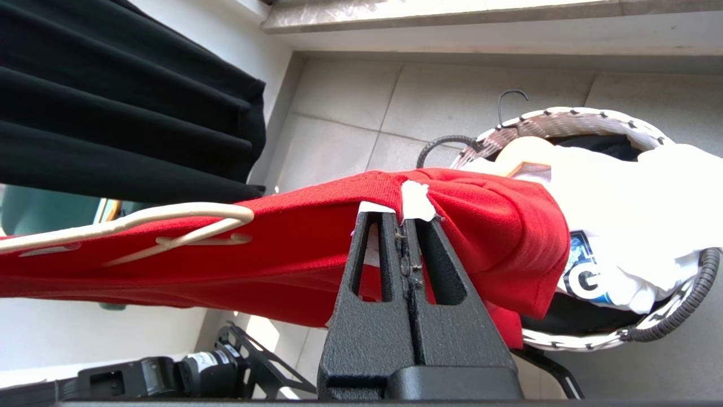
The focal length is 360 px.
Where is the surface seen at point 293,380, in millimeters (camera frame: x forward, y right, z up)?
(600, -116, -290)

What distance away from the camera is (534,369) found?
2.013 ft

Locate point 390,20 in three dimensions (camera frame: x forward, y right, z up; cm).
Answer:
(95.9, 6.9, 48.4)

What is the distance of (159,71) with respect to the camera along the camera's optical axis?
2.083 feet

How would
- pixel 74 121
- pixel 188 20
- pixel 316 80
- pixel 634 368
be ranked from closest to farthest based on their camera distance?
pixel 74 121, pixel 634 368, pixel 188 20, pixel 316 80

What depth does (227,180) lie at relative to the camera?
695 millimetres

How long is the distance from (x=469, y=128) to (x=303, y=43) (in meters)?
0.81

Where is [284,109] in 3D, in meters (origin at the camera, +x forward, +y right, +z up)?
(1.679, -0.365, 0.436)

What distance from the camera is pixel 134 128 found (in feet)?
1.97

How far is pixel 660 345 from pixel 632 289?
14.99 inches

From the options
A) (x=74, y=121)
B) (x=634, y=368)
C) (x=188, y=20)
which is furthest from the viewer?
(x=188, y=20)

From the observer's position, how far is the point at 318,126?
5.067 ft

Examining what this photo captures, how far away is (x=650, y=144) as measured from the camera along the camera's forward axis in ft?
1.59

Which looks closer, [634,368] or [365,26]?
[634,368]

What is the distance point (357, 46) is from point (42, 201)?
1.14 meters

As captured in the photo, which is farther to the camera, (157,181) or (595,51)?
(595,51)

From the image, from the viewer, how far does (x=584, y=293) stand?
0.48m

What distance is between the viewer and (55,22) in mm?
533

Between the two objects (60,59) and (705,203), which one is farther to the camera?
(60,59)

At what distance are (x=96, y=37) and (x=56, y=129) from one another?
0.17 meters

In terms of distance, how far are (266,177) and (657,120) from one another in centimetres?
145.1

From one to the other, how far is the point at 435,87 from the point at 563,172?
0.71 meters

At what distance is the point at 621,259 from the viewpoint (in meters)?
0.46
